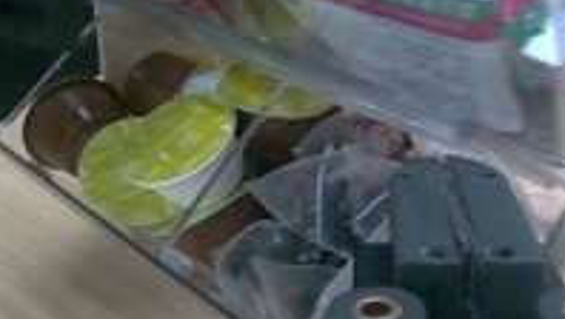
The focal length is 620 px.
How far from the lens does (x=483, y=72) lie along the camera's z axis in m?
0.152

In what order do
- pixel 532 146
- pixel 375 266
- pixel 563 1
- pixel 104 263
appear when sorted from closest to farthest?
1. pixel 375 266
2. pixel 563 1
3. pixel 532 146
4. pixel 104 263

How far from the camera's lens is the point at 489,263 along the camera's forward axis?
0.075 meters

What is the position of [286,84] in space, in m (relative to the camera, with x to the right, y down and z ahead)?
(0.003, -0.032, 0.271)

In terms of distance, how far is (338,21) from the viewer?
181 millimetres

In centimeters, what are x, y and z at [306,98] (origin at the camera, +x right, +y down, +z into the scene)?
(1.2, -2.8, 28.4)

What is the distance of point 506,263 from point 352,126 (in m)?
0.198

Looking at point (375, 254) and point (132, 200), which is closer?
point (375, 254)

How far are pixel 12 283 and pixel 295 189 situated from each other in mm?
181

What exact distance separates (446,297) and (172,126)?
0.708 ft

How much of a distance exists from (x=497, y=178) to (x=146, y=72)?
26.1cm

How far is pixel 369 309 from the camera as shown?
0.236 feet

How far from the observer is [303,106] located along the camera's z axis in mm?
281

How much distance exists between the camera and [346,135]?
269mm

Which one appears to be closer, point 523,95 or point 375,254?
point 375,254

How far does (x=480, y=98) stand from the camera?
0.165m

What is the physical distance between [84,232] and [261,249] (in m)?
0.155

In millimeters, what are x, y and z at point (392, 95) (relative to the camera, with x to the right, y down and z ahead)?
(36, -21, 202)

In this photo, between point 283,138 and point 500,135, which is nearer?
point 500,135

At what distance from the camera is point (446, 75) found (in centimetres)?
16.5

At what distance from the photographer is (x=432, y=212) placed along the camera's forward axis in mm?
91

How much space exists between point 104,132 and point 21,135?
5.0cm

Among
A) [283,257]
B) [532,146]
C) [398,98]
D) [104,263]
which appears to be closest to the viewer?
[532,146]
